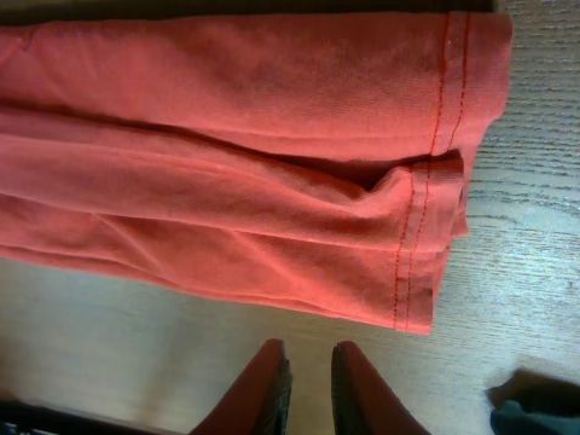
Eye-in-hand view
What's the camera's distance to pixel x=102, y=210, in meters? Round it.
0.20
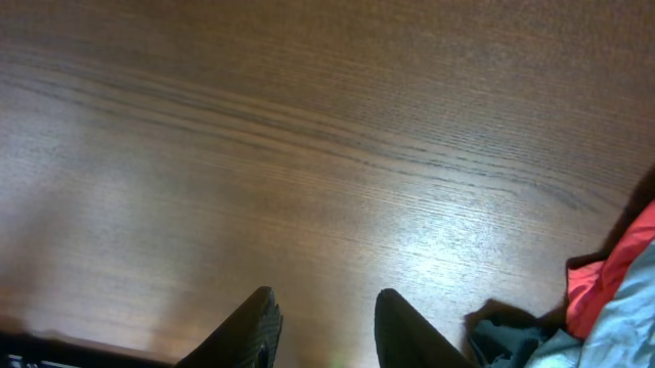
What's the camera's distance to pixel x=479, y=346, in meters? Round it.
0.31
